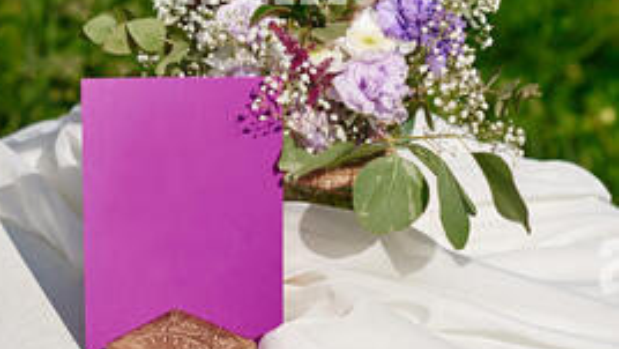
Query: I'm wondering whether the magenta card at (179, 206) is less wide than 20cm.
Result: Yes.
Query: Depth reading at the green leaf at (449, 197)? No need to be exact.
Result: 131cm.
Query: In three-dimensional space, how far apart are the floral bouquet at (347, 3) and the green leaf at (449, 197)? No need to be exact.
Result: 17cm.
